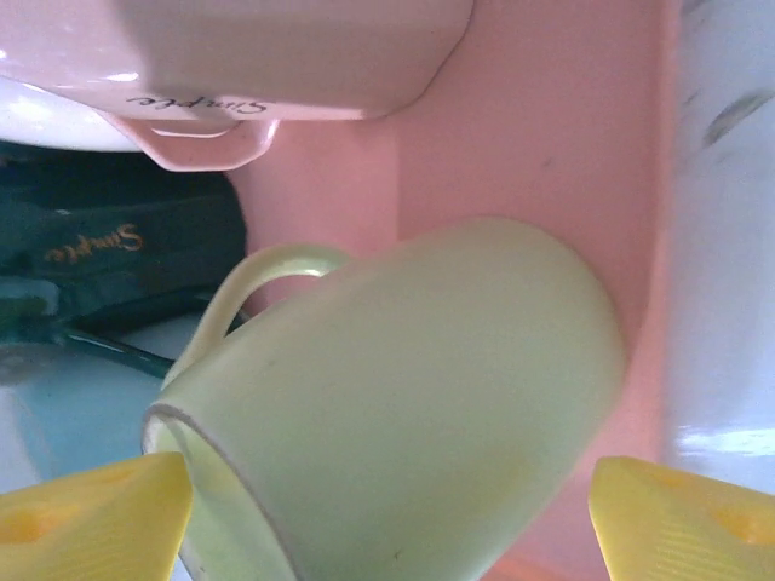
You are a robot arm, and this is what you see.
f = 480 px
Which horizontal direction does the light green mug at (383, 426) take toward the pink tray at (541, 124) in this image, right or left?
Right.

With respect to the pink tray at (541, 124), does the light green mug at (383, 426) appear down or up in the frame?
Down.

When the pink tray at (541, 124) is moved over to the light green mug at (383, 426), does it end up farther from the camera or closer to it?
Closer.

